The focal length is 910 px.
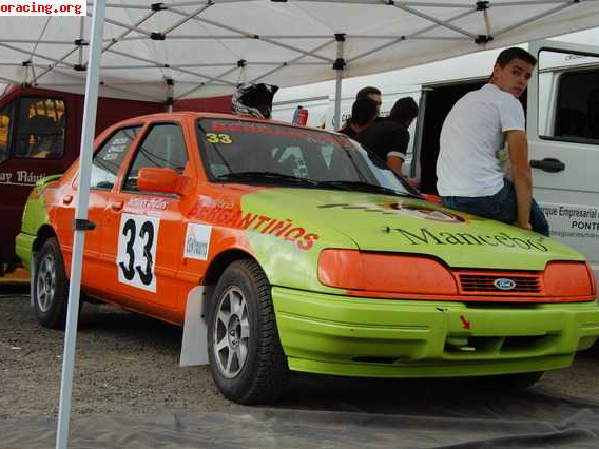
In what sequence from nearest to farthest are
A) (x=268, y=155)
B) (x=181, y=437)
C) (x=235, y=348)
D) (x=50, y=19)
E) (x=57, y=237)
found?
1. (x=181, y=437)
2. (x=235, y=348)
3. (x=268, y=155)
4. (x=57, y=237)
5. (x=50, y=19)

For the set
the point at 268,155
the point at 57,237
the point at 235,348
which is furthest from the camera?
the point at 57,237

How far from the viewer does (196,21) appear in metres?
8.25

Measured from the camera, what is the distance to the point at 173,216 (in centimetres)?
501

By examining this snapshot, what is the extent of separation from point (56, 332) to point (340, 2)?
342 cm

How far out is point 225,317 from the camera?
14.6ft

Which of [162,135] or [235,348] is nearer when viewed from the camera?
[235,348]

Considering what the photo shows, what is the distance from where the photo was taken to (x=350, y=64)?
338 inches

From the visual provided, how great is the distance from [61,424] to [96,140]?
3917 mm

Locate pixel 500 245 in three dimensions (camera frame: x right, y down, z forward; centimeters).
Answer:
(96, 10, 434)

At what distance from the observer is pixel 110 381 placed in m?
4.76

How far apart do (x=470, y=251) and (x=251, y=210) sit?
42.3 inches

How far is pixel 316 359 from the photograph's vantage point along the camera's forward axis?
3940mm

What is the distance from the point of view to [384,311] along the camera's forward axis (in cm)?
380

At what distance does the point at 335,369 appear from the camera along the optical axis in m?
3.96

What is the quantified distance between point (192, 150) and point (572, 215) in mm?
2668

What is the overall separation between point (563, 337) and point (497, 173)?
4.21 ft

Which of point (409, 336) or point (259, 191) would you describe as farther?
point (259, 191)

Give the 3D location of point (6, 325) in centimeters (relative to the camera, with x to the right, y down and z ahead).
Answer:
(-213, 73, 659)

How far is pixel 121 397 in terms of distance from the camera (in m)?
4.37

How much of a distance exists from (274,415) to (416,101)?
4579mm

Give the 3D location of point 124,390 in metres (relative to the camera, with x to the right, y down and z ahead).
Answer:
(-0.87, 0.83, 4.54)

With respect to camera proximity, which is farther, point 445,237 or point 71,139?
point 71,139
